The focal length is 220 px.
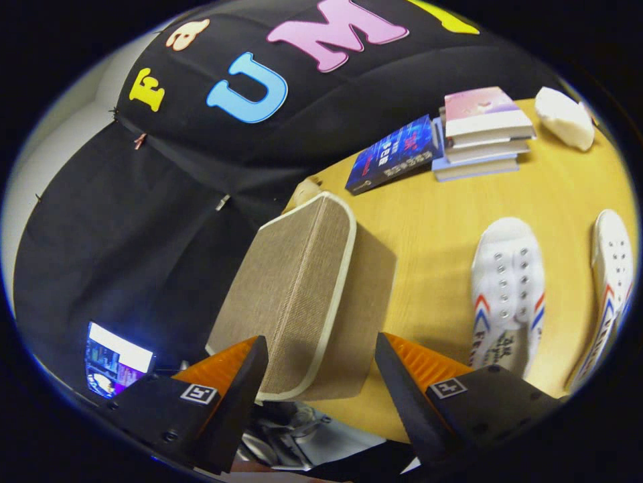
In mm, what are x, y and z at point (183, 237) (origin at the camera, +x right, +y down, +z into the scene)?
(-737, -34, 1016)

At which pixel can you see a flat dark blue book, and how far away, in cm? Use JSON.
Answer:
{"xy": [394, 154], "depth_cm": 43.4}

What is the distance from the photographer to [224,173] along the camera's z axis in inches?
42.91

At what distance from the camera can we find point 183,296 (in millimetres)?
936

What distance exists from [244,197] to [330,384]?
1195mm

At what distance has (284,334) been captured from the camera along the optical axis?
0.175m

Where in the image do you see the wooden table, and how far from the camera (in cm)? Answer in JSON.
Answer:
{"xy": [437, 221], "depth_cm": 33.2}

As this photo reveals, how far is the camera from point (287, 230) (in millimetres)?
279

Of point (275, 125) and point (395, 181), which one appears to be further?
point (275, 125)

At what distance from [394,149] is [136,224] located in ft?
3.990

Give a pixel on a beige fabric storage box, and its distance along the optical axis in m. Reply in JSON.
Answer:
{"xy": [297, 288], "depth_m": 0.196}

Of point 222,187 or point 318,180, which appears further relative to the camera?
point 222,187

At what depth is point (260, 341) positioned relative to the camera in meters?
0.130

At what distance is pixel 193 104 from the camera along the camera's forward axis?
2.243ft

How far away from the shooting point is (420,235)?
0.343 metres

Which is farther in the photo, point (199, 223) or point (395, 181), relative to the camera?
point (199, 223)

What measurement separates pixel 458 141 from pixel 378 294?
318 millimetres

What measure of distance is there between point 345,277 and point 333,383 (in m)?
0.145

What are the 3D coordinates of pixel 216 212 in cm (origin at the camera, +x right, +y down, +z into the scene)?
(-60.5, -19.3, 115.5)

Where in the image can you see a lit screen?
(116,365)

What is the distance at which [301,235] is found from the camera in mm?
237
